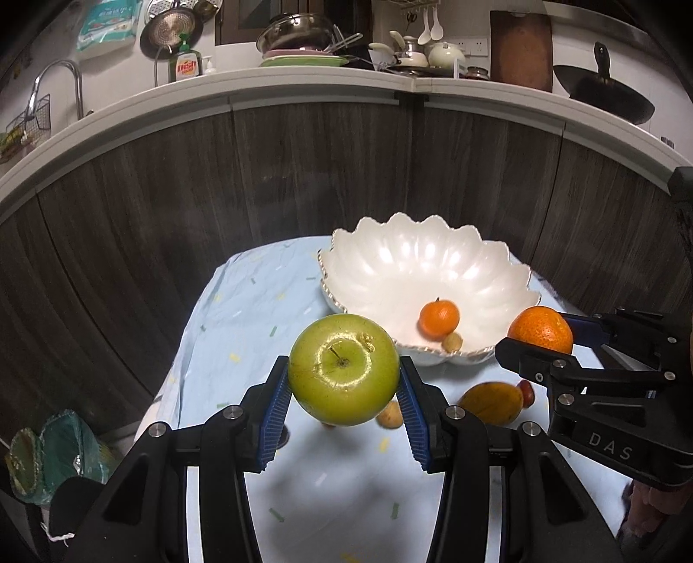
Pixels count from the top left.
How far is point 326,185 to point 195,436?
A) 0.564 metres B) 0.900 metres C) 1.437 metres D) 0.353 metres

A

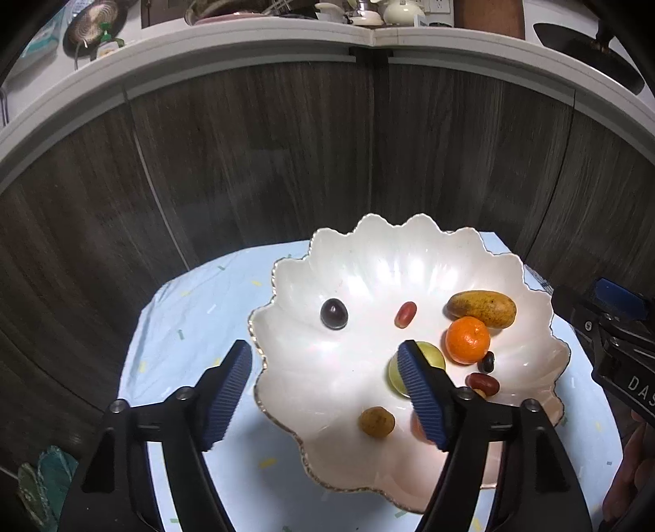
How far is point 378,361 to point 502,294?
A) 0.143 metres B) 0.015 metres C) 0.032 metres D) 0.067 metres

A

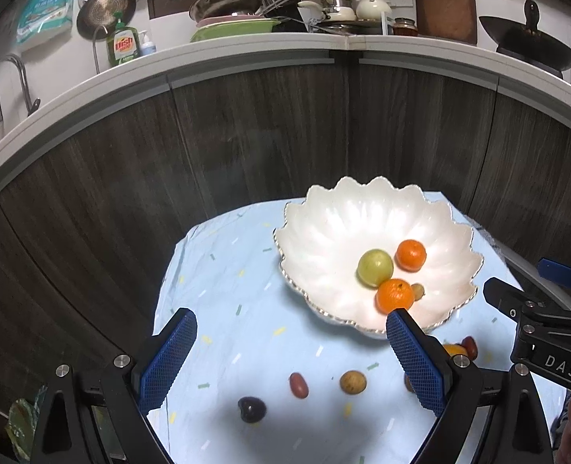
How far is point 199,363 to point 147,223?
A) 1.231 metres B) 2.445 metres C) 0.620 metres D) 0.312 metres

D

